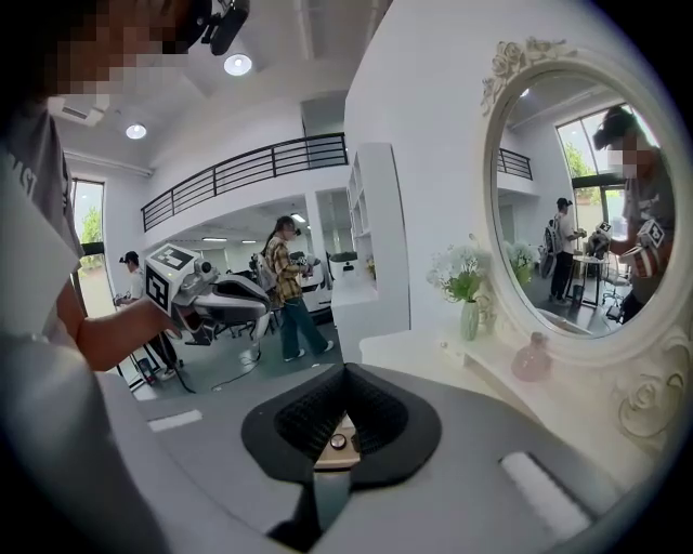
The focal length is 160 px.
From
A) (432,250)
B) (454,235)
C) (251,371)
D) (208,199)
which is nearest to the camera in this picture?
(454,235)

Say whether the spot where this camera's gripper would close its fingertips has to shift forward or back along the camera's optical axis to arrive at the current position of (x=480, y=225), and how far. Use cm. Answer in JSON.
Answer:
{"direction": "forward", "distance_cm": 30.2}

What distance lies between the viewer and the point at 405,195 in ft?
3.277

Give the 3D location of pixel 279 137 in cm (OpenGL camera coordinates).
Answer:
(-150.1, 326.5, -293.1)

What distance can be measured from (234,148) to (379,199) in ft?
14.003

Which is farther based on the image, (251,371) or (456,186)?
(251,371)

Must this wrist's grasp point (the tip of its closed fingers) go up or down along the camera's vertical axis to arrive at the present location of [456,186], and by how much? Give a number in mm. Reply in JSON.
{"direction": "up", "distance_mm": 397}

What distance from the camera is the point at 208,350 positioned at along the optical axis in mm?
2091

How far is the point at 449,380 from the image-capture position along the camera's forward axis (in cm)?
40.2

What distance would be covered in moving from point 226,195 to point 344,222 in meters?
2.930

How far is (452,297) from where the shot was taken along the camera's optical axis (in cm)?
42.0

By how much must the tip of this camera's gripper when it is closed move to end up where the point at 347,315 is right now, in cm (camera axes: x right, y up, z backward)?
(2.3, -22.9, -114.7)

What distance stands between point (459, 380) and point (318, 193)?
138.28 inches

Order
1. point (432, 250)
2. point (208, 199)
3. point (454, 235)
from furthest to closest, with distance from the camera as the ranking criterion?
1. point (208, 199)
2. point (432, 250)
3. point (454, 235)

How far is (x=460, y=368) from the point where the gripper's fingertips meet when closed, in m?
0.558

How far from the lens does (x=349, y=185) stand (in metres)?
1.708

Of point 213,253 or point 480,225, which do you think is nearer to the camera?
point 480,225

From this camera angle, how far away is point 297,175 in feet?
9.750

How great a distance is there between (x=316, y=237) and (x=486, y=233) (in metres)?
2.998

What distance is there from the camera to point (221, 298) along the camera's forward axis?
0.199m

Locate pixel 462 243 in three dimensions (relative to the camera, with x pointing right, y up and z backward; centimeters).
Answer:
(43.7, 13.1, -52.3)

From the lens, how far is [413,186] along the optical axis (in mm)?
862

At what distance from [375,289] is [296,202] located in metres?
3.068

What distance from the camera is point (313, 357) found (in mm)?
1752

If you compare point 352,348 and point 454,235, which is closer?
point 454,235

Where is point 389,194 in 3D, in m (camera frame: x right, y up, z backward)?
(0.319, 0.615, -1.082)

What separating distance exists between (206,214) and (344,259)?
3.461m
